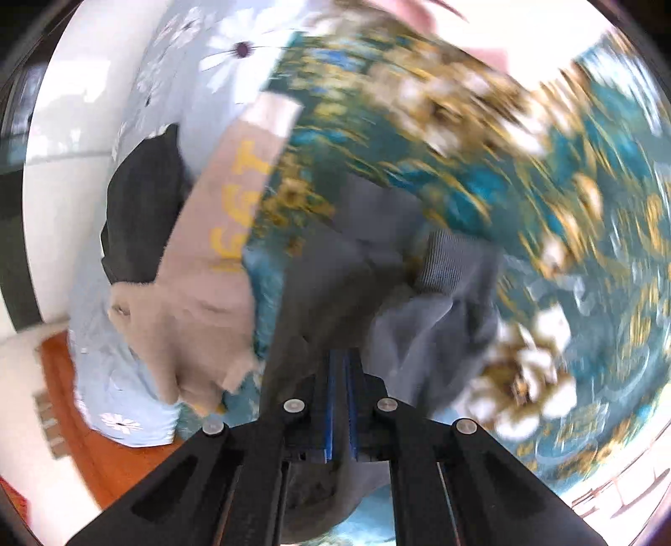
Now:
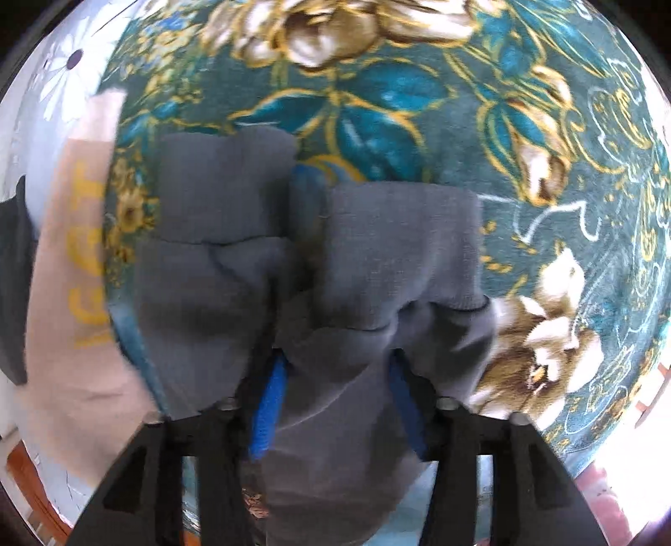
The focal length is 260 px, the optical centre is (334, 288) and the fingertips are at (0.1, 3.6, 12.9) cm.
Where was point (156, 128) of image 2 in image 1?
[328, 147]
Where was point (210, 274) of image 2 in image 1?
[357, 259]
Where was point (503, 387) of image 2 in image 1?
[495, 383]
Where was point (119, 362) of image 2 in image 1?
[243, 290]
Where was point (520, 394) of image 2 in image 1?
[505, 396]
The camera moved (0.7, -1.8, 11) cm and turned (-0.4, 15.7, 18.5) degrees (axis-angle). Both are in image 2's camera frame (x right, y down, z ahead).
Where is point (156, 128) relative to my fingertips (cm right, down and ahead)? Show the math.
Same point in image 1: (328, 147)
Lens distortion: too large to triangulate
Depth by eye ≈ 13.7 cm
Right of the camera ≈ -13.9 cm
Down from the camera ≈ -12.4 cm
From the fingertips = (right, down, depth) - fingertips = (-13.9, -12.4, 13.7) - (0.1, 3.6, 12.9) = (-14.0, -16.0, 0.8) cm
Is that point where the fingertips would close? no
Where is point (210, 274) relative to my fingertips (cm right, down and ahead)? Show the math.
Same point in image 1: (357, 259)
Lens distortion: too large to triangulate
Depth by eye ≈ 12.8 cm
Right of the camera ≈ -6.7 cm
Down from the camera ≈ -0.8 cm
From the fingertips = (right, down, depth) - fingertips = (-6.7, -0.8, 12.8) - (0.1, 3.6, 12.9) = (-6.8, -4.4, -0.1) cm
Is that point where the fingertips would close? no
